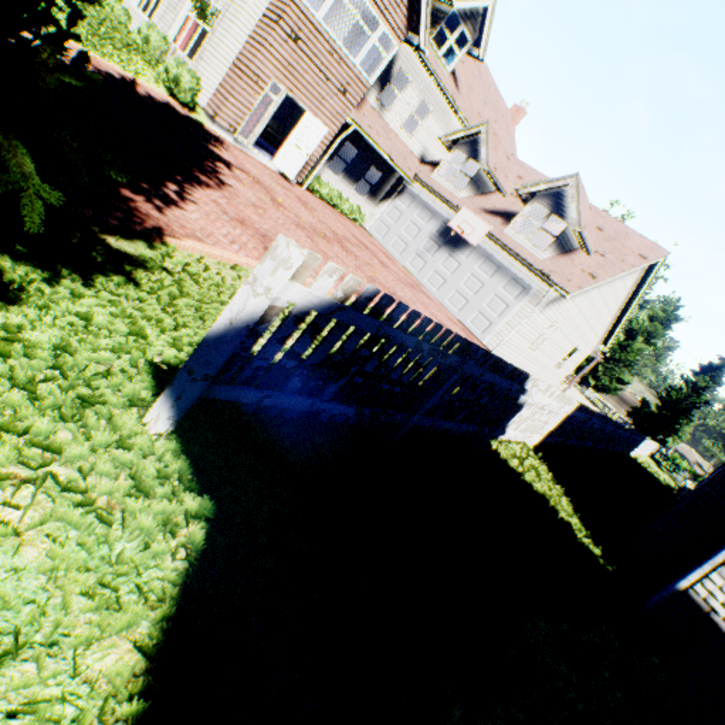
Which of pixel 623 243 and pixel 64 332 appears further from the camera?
pixel 623 243

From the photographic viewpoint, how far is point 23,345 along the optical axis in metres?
2.74

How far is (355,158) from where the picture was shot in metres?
20.0

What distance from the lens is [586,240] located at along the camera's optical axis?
17560mm

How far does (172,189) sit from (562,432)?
9.63 metres

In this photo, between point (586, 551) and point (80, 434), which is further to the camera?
point (586, 551)

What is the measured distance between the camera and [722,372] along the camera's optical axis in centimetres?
4400

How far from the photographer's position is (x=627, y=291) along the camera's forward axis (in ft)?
70.5

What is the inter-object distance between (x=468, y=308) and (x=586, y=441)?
753 centimetres

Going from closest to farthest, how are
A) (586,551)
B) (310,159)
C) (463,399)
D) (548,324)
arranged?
(463,399), (586,551), (310,159), (548,324)

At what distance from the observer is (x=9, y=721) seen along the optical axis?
153 centimetres

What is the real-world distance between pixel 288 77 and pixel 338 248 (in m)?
6.73

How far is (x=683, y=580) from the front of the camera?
571cm

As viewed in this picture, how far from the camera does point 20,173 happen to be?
3.02m

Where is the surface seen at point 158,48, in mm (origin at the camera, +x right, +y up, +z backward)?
(-7302, 11250, -16060)

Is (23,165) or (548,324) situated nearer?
(23,165)

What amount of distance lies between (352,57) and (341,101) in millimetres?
1466

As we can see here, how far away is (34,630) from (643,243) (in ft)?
76.8

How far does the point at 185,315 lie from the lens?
210 inches

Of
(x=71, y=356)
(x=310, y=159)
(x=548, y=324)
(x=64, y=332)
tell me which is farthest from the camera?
(x=548, y=324)

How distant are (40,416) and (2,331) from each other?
2.37 ft

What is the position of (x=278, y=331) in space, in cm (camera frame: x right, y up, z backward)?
(-51, 20, -281)

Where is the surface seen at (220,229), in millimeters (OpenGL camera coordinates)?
(-2530, 2396, -8091)
